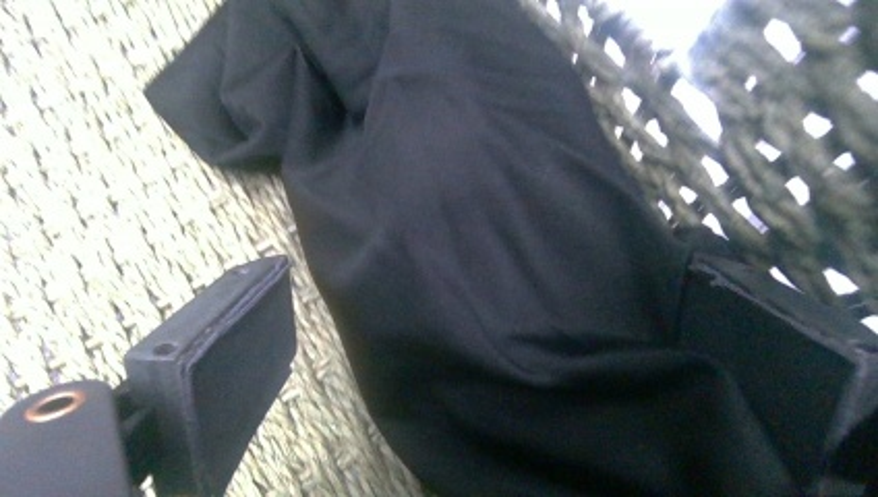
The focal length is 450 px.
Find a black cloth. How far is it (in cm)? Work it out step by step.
Pixel: (498, 261)
Edge pixels: (350, 358), (620, 169)
Size in the image = √((620 - 350)² + (358 - 169)²) = 330 px
Real size ≈ 8.7 cm
Distance = focal length × real size / size in the image = 450 × 8.7 / 330 = 11.9 cm
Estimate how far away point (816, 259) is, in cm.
7.1
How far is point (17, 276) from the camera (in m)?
0.155
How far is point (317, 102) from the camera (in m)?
0.153
